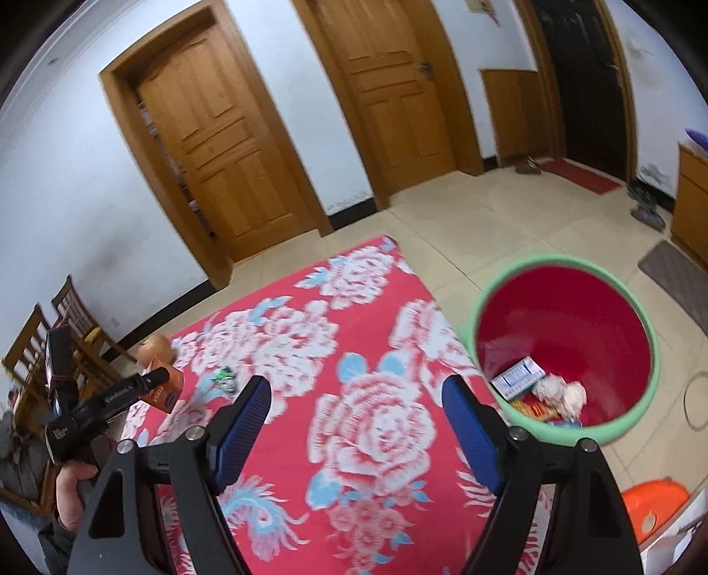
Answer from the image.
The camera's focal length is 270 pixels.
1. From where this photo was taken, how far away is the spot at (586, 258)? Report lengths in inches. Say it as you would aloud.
thirty-five inches
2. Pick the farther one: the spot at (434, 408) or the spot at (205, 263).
the spot at (205, 263)
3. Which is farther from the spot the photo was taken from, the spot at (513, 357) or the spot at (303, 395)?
the spot at (513, 357)
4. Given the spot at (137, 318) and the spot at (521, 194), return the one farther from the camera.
the spot at (137, 318)
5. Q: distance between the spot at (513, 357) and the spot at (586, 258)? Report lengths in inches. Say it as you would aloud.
thirty-nine inches
